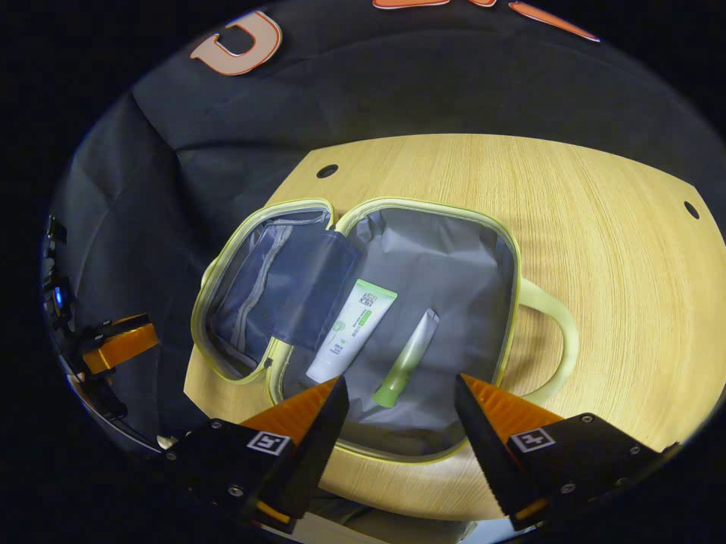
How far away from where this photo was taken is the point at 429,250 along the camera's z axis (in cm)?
30.6

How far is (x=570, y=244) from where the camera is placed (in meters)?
0.242

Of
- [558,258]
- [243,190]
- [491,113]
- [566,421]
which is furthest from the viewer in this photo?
[243,190]

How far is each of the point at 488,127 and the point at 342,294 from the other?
47.9 cm

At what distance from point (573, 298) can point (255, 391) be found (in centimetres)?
47.2

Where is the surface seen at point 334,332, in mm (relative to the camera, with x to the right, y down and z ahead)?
(-34, 79, 274)

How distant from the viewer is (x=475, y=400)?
0.325 ft

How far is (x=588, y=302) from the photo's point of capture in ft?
0.653

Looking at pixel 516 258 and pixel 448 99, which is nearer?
pixel 516 258

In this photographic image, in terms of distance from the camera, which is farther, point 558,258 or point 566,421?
point 558,258

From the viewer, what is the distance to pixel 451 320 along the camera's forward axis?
0.252m

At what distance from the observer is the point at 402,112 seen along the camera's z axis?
1.352 ft

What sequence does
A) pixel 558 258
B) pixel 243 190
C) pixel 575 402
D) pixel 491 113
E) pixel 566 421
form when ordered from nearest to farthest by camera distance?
1. pixel 566 421
2. pixel 575 402
3. pixel 558 258
4. pixel 491 113
5. pixel 243 190

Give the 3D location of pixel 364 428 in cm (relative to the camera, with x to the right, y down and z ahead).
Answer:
(-0.6, 19.7, 22.1)

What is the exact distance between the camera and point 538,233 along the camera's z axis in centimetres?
27.1

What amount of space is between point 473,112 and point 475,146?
89 millimetres

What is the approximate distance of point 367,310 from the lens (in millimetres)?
285

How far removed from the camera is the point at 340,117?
46.0cm

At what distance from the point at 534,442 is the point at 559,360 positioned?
0.712 feet

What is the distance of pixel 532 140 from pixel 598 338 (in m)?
0.471

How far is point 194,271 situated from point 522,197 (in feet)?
3.277

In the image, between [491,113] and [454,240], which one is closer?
[454,240]

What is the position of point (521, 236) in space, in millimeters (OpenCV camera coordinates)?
(215, -57, 280)
